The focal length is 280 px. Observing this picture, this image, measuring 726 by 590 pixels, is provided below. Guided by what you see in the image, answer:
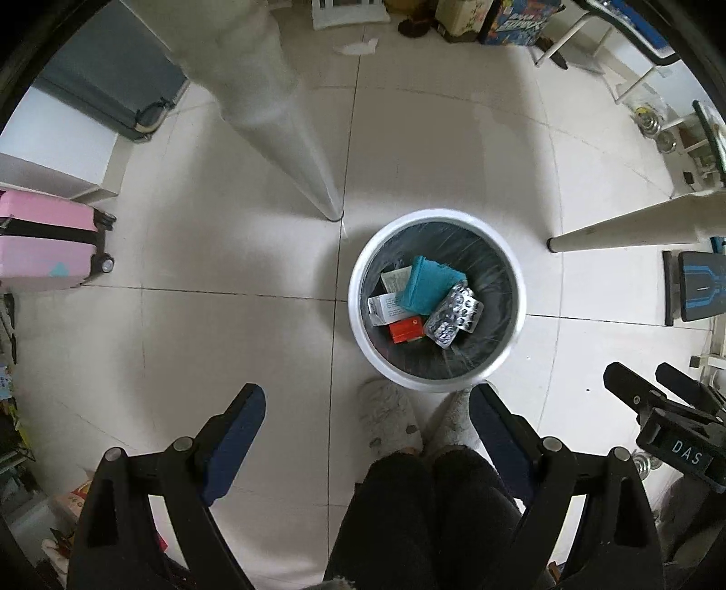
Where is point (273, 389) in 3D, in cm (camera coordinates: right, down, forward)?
(-17.6, 15.7, 50.2)

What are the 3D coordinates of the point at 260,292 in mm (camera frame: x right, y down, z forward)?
(-191, -27, 489)

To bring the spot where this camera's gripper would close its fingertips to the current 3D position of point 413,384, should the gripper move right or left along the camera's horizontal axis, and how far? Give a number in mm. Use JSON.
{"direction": "right", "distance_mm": 65}

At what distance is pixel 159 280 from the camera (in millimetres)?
488

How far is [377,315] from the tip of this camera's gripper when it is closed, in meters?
0.292

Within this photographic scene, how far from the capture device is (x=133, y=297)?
49.0cm

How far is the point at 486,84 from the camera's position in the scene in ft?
1.459

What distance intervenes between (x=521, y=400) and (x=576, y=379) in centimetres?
16.4

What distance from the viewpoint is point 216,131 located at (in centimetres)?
46.1

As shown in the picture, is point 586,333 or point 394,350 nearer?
point 394,350

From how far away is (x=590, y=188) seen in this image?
0.462 m

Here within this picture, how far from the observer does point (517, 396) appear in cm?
48.1

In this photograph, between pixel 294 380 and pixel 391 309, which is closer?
pixel 391 309

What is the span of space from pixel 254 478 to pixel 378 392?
37.0 centimetres

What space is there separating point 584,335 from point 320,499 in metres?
0.706

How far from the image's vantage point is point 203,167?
46.8 centimetres

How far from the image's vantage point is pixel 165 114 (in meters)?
0.456

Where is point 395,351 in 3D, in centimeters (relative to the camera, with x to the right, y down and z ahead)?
(4.7, 6.5, 41.2)

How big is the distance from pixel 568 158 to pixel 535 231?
0.243m

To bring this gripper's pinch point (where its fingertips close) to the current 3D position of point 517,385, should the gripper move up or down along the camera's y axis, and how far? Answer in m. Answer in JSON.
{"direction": "down", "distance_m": 0.119}

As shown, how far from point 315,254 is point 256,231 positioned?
12.4 centimetres

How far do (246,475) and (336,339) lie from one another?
401 mm

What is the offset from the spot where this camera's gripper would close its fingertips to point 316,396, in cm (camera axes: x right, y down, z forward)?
(-9.1, 13.2, 37.3)

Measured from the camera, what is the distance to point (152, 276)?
48.7 centimetres
